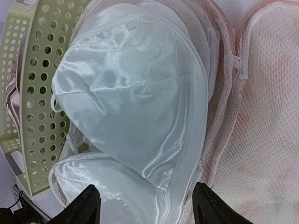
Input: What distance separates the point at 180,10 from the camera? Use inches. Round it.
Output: 4 inches
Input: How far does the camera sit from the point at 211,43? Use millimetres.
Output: 97 millimetres
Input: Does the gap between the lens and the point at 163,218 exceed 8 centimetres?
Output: yep
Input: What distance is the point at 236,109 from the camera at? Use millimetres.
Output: 102 millimetres
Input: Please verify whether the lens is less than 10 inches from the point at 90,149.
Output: yep
